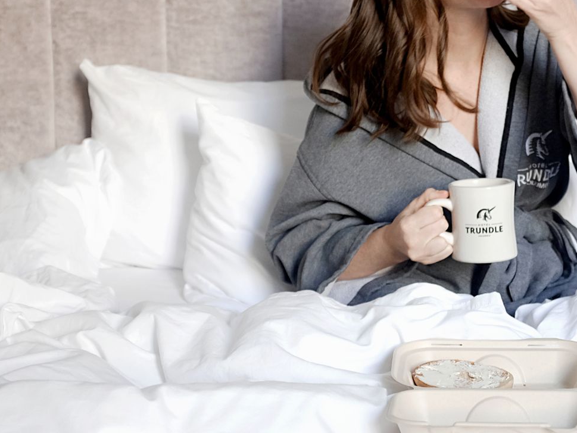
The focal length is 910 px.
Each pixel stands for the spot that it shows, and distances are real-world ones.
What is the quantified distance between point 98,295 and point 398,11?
645 mm

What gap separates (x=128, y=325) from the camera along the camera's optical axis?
1.18m

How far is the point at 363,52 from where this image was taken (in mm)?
1435

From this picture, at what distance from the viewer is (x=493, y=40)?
4.78 ft

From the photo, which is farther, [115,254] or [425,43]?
[115,254]

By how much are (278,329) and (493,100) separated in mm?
570

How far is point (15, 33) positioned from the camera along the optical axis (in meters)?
1.93

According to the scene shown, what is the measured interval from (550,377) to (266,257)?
0.67m

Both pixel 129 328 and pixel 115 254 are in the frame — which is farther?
pixel 115 254

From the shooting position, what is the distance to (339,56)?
147 centimetres

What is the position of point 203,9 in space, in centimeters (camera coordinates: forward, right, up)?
(189, -18, 43)

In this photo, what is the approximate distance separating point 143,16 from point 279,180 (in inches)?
20.6

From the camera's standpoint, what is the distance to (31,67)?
1.94 m

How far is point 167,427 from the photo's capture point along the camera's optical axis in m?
0.86

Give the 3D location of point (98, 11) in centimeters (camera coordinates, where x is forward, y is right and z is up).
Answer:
(191, -39, 43)

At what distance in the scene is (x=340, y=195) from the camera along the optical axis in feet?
4.73

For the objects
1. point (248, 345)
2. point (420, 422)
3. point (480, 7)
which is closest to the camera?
point (420, 422)

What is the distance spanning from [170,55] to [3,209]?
0.47m

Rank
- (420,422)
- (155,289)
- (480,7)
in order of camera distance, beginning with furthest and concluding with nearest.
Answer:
(155,289)
(480,7)
(420,422)

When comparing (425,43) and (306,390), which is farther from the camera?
(425,43)

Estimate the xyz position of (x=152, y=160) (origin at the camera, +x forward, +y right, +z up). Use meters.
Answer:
(1.79, -0.26, 0.11)

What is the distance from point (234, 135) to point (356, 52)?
0.31 metres

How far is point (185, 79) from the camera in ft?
6.09
